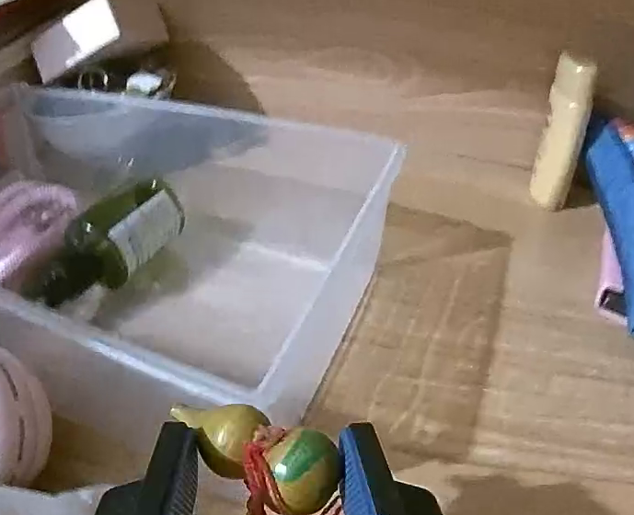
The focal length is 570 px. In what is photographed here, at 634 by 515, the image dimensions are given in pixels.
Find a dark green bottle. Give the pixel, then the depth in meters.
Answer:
(116, 243), 0.255 meters

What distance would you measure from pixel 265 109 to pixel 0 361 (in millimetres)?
295

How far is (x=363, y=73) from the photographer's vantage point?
39.0 cm

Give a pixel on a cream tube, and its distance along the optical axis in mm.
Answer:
[562,132], 326 mm

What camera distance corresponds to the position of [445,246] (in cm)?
32.7

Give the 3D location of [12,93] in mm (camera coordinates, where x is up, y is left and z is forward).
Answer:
(111, 194, 320)

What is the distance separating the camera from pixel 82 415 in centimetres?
20.5

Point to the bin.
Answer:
(337, 280)

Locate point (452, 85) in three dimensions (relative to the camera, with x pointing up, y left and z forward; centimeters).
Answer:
(12.1, -9.6, 38.2)

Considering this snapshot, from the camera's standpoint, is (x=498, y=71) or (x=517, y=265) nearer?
(x=517, y=265)

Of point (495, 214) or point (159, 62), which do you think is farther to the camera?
point (159, 62)

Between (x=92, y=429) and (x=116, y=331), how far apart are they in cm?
6.3

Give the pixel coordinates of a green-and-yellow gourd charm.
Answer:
(272, 459)

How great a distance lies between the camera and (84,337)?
162mm

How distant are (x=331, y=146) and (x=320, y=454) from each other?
0.628 feet

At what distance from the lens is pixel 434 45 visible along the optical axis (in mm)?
367

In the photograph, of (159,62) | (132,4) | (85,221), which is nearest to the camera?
(85,221)

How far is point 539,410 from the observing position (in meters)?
0.23

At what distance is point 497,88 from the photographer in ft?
1.23

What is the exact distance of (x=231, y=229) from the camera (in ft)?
1.07
